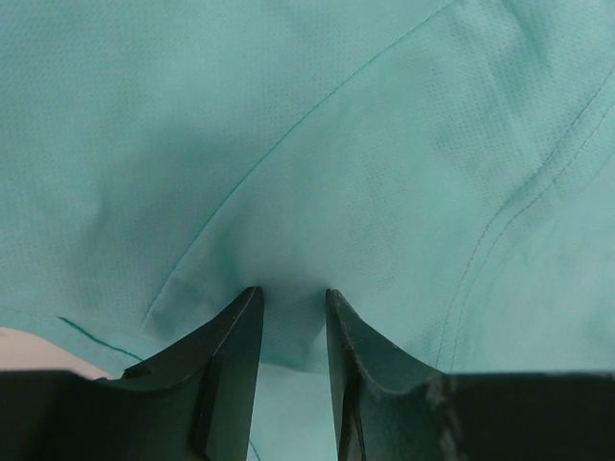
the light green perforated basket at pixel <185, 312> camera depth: not in view
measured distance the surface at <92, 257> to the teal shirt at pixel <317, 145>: 9.1 centimeters
